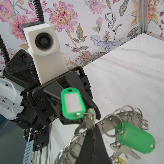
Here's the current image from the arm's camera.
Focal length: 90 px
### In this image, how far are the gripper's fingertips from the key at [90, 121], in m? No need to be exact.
0.01 meters.

